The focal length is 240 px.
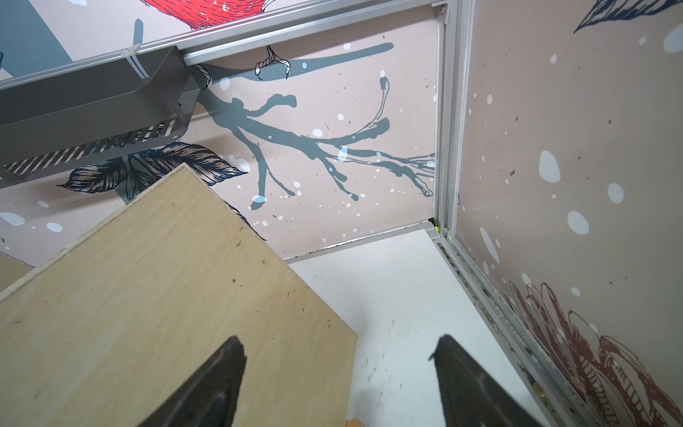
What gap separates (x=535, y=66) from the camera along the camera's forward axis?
0.256 metres

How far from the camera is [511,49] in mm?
288

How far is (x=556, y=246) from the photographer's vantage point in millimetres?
284

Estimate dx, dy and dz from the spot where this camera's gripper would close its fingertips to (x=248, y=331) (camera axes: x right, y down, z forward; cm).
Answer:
(-8.3, 5.1, 12.2)

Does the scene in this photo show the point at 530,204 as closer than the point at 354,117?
Yes

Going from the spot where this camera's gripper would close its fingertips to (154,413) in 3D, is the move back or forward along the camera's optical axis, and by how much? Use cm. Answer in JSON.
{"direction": "back", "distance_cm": 3.5}

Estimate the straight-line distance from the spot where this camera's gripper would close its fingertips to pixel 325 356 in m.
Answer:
0.217

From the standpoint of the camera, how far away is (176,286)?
0.183m

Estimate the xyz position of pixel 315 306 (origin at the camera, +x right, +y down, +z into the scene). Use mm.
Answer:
(-30, 110, 297)

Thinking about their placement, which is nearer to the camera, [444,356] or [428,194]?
[444,356]

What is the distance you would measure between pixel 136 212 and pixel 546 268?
446mm

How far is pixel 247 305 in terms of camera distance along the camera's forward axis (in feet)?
0.736

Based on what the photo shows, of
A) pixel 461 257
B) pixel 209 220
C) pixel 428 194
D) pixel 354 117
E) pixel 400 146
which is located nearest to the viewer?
pixel 209 220

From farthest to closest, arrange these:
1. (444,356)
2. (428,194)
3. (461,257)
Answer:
(428,194)
(461,257)
(444,356)

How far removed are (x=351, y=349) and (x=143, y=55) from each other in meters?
0.461

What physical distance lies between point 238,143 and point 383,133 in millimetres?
281

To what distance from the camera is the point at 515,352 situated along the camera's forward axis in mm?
355

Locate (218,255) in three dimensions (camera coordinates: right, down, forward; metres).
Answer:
(-0.110, 0.038, 0.218)

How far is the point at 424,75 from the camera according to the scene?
1.405ft

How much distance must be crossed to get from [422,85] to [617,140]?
0.299 metres

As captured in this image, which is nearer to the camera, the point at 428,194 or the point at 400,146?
the point at 400,146

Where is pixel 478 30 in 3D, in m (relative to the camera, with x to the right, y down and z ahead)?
(0.199, -0.241, 0.341)

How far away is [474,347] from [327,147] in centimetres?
40.0

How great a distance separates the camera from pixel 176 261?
18.9cm

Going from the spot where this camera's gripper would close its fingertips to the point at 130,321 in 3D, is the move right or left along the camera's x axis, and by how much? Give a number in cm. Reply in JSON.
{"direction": "left", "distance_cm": 13.6}

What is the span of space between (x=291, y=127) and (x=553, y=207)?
406 mm

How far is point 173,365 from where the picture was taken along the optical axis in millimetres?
165
